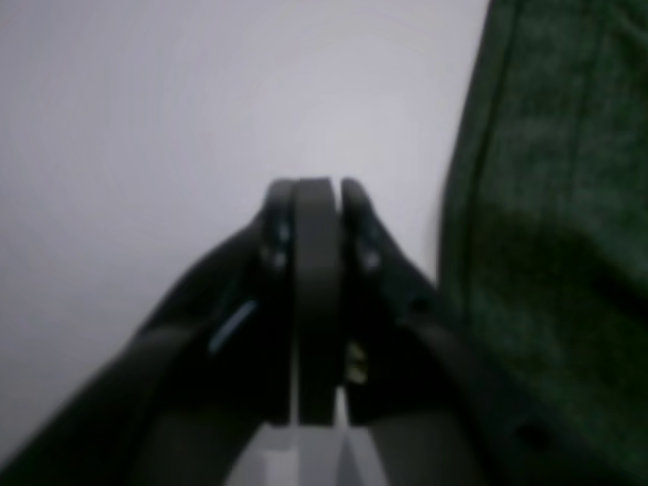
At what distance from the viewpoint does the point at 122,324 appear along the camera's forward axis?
0.546 feet

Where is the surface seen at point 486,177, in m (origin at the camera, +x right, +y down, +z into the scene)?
(0.040, -0.016, 0.145)

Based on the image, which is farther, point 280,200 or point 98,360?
point 98,360

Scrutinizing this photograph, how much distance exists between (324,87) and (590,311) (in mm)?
92

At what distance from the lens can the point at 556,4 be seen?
0.497 ft

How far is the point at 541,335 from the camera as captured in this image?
0.442ft

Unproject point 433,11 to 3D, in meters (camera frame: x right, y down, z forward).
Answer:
(0.031, -0.065, 0.163)

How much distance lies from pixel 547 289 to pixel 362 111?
6.8 cm

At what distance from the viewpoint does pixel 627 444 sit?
0.125 meters

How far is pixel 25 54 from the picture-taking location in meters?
0.207

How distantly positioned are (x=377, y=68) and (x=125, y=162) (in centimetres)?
8.3

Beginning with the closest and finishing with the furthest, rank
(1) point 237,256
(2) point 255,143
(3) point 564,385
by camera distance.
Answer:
(1) point 237,256
(3) point 564,385
(2) point 255,143

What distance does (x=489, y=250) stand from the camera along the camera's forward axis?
0.464 ft

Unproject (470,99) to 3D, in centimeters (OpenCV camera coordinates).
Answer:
(3.8, -3.8, 15.3)

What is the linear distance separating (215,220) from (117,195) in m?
0.037

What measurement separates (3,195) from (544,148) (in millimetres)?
171

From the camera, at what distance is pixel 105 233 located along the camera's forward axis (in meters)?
0.177

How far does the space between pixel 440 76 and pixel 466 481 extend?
119 mm

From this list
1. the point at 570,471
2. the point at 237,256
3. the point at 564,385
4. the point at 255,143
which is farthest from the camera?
the point at 255,143

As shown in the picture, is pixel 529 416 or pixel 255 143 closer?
pixel 529 416

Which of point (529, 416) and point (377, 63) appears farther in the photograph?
point (377, 63)

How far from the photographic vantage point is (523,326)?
0.136 metres

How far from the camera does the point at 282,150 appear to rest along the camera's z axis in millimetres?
165
